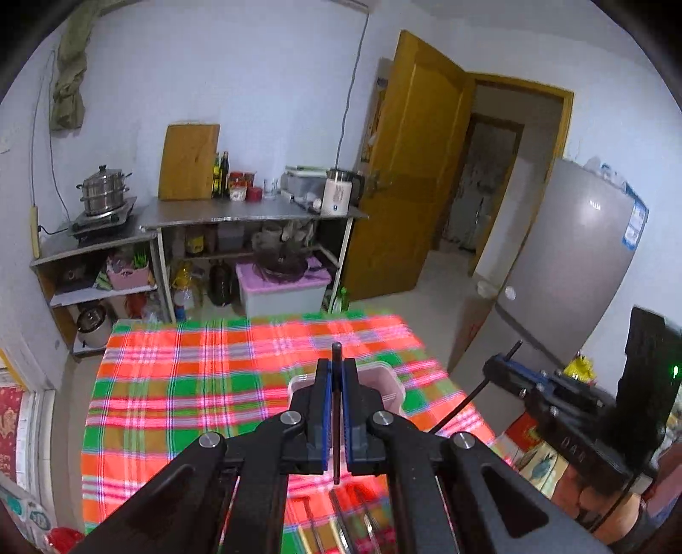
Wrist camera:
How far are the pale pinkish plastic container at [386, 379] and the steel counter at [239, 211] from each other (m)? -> About 1.1 meters
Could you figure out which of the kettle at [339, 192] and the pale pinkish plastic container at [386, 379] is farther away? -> The kettle
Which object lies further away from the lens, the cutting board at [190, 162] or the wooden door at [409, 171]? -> The wooden door
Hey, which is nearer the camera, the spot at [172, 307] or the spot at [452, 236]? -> The spot at [172, 307]
